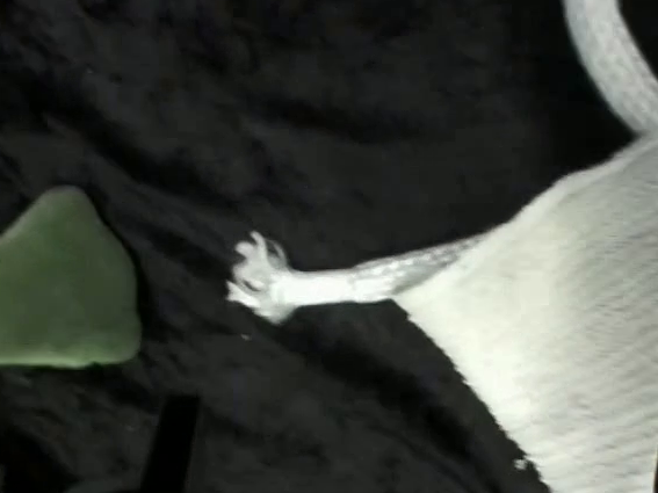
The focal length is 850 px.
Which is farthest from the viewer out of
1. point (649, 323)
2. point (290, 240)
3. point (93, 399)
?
point (93, 399)

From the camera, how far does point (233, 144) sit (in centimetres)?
29.4

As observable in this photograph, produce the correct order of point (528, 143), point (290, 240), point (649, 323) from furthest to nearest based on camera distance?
1. point (290, 240)
2. point (528, 143)
3. point (649, 323)

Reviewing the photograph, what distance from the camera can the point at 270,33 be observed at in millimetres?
280

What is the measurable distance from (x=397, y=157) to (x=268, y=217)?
5.0cm

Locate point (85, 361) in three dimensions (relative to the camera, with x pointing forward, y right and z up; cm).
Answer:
(30.8, -9.0, -4.2)

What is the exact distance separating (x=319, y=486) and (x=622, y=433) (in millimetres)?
123

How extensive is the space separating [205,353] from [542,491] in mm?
133

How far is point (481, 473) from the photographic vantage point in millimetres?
309

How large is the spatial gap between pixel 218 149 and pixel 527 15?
0.354 ft

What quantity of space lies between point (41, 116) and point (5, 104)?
1.5cm

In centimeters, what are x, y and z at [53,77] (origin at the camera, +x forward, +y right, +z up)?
(30.0, -9.7, 6.0)

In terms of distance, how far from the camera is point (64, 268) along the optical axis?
302 millimetres

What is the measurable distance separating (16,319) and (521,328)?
0.562 feet

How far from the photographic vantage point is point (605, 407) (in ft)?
0.83

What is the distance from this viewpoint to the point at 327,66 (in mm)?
279

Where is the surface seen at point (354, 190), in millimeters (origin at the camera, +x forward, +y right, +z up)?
(290, 8, 19)

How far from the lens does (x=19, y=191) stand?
0.32 meters

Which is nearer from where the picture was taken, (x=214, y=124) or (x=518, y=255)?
(x=518, y=255)

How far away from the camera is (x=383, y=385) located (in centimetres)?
30.8

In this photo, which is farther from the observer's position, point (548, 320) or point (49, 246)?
point (49, 246)

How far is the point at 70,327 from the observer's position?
0.987ft

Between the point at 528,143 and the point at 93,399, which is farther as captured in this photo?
the point at 93,399
